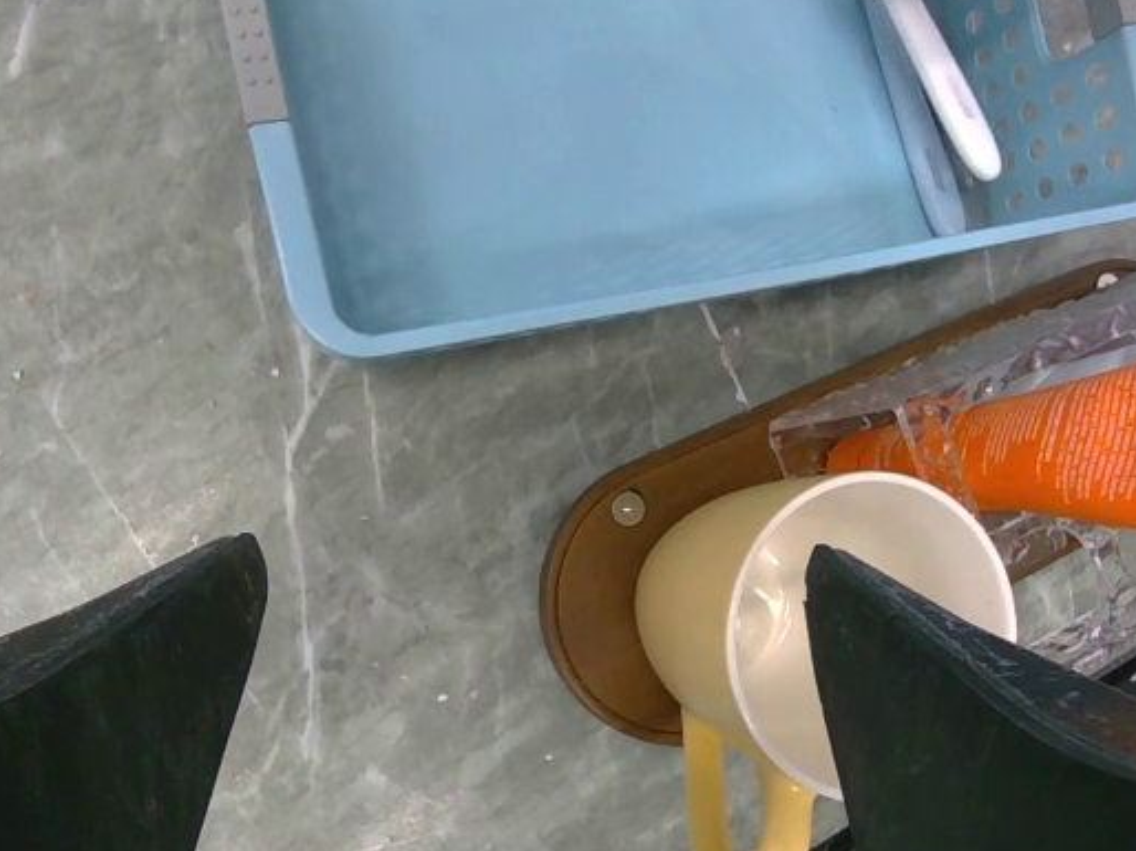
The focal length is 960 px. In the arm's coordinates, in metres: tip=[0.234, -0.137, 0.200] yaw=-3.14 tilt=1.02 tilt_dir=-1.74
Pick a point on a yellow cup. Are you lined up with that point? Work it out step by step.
Yellow cup: pixel (726, 569)
Where the gripper would land if lowered straight down: (405, 564)
Error right in the picture ≈ 0.066 m
Error up in the picture ≈ 0.000 m
Picture right, in the arm's axes = (cos(yaw), sin(yaw)) = (cos(-3.14), sin(-3.14)) = (-1.000, -0.002)
Picture up, in the arm's axes = (-sin(yaw), cos(yaw)) = (0.002, -1.000)
Move = error right × picture right + error up × picture up = 0.066 × (-1.000, -0.002) + 0.000 × (0.002, -1.000) = (-0.066, 0.000) m
Target = tip + move = (0.234, -0.137) + (-0.066, 0.000) = (0.168, -0.137) m
Length of the move = √((-0.066)² + 0.000²) = 0.066 m
Lined up (within 0.02 m)? 0.066 ≥ 0.02, so no
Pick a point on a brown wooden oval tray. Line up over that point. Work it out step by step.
Brown wooden oval tray: pixel (719, 460)
Where the gripper would land if lowered straight down: (405, 564)
Error right in the picture ≈ 0.105 m
Error up in the picture ≈ 0.037 m
Picture right, in the arm's axes = (cos(yaw), sin(yaw)) = (cos(-3.14), sin(-3.14)) = (-1.000, -0.002)
Picture up, in the arm's axes = (-sin(yaw), cos(yaw)) = (0.002, -1.000)
Move = error right × picture right + error up × picture up = 0.105 × (-1.000, -0.002) + 0.037 × (0.002, -1.000) = (-0.105, -0.037) m
Target = tip + move = (0.234, -0.137) + (-0.105, -0.037) = (0.129, -0.174) m
Length of the move = √((-0.105)² + (-0.037)²) = 0.111 m
Already lined up (within 0.02 m)? 0.111 ≥ 0.02, so no
